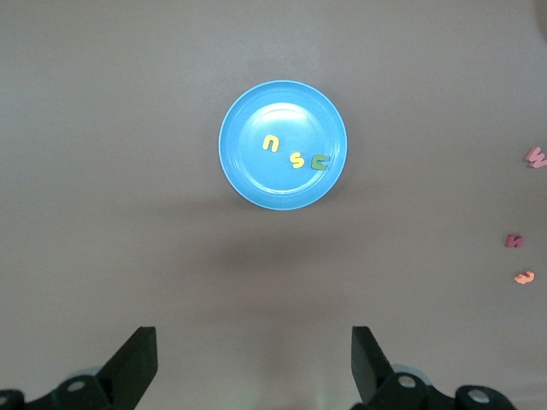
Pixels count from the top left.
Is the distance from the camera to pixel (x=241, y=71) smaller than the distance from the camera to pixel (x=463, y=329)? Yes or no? yes
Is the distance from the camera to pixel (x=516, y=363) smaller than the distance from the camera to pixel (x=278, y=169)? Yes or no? no
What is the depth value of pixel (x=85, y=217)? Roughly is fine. around 55 cm
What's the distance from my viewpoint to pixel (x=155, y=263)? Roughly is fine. around 57 cm
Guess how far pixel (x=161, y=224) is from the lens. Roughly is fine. around 56 cm
